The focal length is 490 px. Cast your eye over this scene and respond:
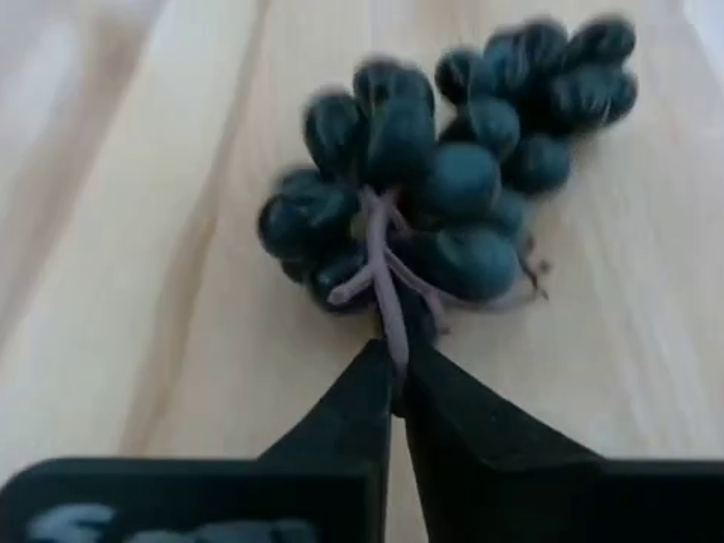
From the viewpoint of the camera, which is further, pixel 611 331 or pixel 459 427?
pixel 611 331

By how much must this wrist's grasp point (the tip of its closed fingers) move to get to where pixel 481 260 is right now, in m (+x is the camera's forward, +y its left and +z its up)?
(0.002, -0.020, 0.022)

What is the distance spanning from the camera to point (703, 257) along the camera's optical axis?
0.15 meters

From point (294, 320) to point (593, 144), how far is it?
0.12 m

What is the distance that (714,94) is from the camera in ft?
0.62

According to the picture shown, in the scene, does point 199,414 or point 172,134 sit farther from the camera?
point 172,134

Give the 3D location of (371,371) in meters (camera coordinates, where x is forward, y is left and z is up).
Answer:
(0.085, -0.002, -0.017)

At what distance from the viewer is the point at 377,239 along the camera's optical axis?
0.370 feet

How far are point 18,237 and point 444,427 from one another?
0.14 m

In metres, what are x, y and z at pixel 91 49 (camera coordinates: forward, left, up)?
(0.193, 0.110, 0.090)

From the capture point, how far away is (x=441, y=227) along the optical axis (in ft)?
0.38

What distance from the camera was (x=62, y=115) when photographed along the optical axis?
17.3 cm

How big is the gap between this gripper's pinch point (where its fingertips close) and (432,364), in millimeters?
20

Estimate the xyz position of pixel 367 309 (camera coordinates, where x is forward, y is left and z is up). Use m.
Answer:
(0.136, -0.001, -0.011)

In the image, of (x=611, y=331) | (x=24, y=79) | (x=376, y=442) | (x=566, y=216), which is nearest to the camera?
(x=376, y=442)

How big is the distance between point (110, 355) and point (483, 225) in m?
0.10

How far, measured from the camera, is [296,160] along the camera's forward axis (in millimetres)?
165

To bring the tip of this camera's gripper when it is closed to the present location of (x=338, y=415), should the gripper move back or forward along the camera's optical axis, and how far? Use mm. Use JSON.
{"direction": "back", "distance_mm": 41}

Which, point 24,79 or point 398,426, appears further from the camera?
point 24,79

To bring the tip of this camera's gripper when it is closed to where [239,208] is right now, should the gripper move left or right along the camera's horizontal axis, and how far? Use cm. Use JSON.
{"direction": "left", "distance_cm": 4.6}

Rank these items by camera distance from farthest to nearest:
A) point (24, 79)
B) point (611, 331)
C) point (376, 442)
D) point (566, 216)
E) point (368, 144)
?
point (24, 79) > point (566, 216) > point (611, 331) > point (368, 144) > point (376, 442)

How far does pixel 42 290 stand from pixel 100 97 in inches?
3.25

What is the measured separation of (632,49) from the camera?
146 mm

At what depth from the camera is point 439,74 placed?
0.458ft

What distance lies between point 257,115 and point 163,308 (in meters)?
0.08

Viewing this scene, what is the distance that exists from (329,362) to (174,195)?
7.6 cm

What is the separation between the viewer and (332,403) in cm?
7.2
